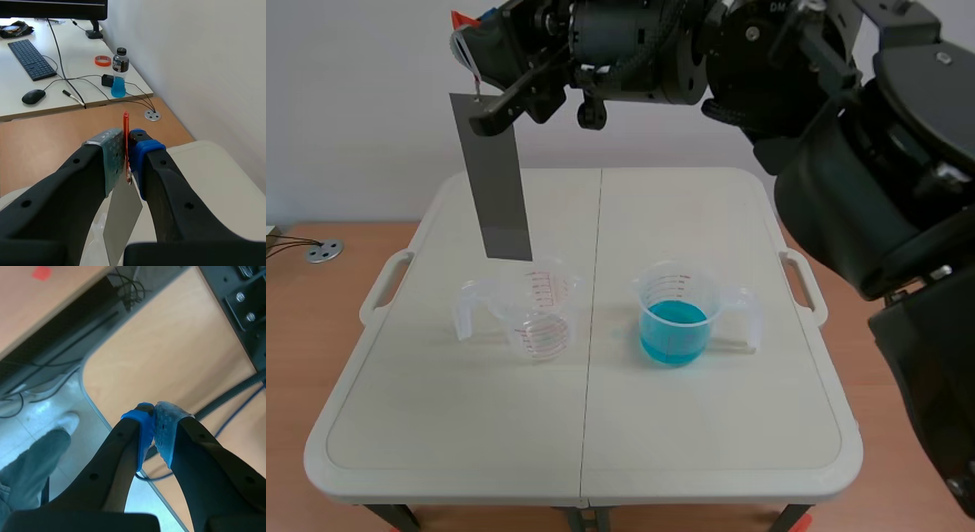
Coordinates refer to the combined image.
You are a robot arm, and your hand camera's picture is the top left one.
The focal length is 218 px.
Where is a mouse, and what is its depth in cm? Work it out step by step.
Position in the image: (34, 96)
Opposite edges: (24, 103), (42, 90)
Apparent size = sqrt((42 - 24)^2 + (103 - 90)^2) = 22 px
Physical size: about 9.4 cm
Distance = focal length * physical size / apparent size = 218 * 9.4 / 22 = 93.1 cm
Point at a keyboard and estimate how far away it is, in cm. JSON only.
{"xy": [29, 57], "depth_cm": 110.2}
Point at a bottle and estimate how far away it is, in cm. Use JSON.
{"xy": [119, 72], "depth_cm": 93.1}
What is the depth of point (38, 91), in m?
0.913
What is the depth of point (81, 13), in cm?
114.1
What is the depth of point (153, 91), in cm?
112.5
